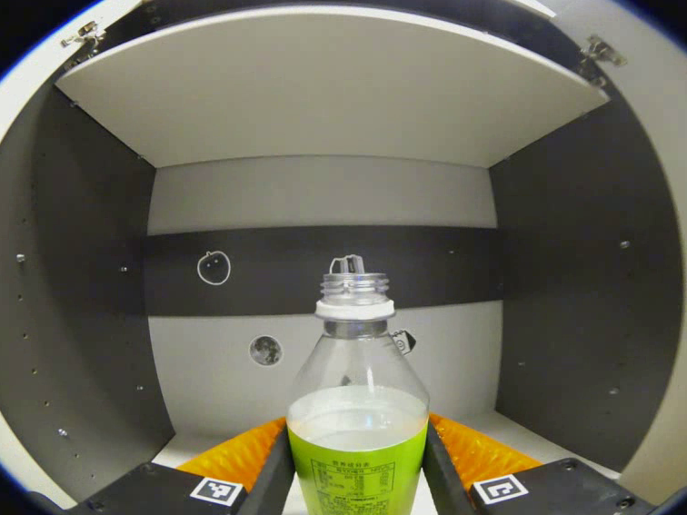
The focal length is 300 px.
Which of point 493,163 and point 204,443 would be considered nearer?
point 204,443

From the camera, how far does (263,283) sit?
32.8 centimetres

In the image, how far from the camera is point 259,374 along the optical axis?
31.2cm

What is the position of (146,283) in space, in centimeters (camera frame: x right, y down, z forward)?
(-25.3, 3.2, 31.1)

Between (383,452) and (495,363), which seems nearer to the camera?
(383,452)

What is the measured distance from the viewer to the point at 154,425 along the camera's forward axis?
25.2 centimetres

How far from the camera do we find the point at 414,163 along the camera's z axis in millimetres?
377

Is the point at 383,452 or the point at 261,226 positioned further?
the point at 261,226

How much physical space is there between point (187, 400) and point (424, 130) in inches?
18.93

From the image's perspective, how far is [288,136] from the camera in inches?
12.31

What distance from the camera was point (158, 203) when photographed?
33.0 cm

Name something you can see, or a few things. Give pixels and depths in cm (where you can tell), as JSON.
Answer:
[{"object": "cabinet", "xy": [49, 311]}, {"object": "bottle", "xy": [358, 430], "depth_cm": 8.9}]

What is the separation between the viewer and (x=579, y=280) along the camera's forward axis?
9.03 inches

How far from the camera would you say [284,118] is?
10.77 inches

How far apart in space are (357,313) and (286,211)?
26.7cm

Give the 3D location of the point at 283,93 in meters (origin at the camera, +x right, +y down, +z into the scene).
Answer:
(-0.057, -0.175, 0.227)

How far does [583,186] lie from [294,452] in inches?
13.73

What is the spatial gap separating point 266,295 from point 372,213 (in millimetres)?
170
